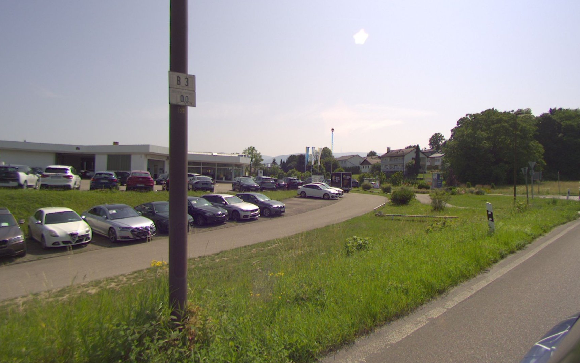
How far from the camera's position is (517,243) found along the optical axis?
25.3ft

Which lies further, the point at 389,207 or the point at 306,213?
the point at 389,207

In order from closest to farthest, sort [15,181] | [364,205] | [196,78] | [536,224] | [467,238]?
[196,78] → [467,238] → [536,224] → [15,181] → [364,205]

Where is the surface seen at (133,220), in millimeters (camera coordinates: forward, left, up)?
(15501, 7364, -1755)

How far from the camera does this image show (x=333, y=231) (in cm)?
1681

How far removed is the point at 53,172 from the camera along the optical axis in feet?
65.2

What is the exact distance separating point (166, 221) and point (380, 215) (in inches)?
520

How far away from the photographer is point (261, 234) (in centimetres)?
1677

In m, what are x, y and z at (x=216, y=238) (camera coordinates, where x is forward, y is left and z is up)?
(15.79, 3.50, -2.61)

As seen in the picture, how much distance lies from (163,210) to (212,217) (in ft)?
8.97

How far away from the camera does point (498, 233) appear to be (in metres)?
8.44

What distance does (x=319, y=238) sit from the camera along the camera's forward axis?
15360mm

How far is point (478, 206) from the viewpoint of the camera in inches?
1004

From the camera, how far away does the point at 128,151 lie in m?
49.7

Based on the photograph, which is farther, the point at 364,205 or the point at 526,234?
the point at 364,205

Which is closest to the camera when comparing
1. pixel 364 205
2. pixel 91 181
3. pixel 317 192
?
pixel 91 181

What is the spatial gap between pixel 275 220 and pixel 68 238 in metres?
11.3

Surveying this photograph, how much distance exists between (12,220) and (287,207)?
17.9 meters

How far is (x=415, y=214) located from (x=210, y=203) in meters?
13.4

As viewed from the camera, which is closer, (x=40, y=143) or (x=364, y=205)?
(x=364, y=205)

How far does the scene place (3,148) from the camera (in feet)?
161

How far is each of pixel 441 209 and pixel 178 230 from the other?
56.6ft

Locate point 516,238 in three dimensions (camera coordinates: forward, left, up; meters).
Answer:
(8.11, -5.29, -1.27)
